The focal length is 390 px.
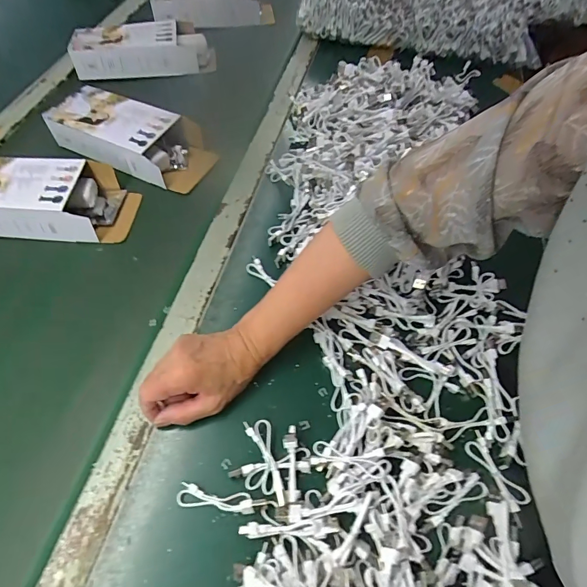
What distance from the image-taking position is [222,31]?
78.9 cm

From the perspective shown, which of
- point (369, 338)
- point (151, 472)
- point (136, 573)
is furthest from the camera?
point (369, 338)

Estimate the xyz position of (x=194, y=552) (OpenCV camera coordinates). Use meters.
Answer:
(-0.084, 0.219, 0.327)

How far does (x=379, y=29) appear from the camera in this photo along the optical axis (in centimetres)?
71.6

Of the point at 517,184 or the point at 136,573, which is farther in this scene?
the point at 136,573

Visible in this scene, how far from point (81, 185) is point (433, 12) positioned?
65.2 centimetres

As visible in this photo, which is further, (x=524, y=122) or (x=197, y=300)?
(x=197, y=300)

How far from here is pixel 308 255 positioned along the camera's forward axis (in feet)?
1.182

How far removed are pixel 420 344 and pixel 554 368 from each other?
16.9 cm

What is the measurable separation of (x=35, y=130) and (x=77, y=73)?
0.445 feet

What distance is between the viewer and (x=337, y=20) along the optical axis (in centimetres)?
71.9

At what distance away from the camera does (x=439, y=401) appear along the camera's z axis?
39.0cm

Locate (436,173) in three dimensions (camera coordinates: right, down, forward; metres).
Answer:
(0.106, -0.089, 0.286)

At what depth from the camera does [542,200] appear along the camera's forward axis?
25.0cm

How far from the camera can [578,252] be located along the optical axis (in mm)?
228

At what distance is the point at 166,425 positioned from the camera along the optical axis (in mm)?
376

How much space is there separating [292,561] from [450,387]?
21.9 centimetres

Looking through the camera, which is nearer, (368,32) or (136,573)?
(136,573)

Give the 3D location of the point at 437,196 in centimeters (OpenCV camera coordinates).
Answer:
(10.8, -7.3, 28.8)

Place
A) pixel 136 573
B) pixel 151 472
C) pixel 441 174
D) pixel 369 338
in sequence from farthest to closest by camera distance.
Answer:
pixel 369 338 → pixel 151 472 → pixel 136 573 → pixel 441 174

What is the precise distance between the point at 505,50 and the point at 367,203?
2.026 ft

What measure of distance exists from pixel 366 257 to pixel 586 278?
0.524 ft

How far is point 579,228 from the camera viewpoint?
0.729 feet
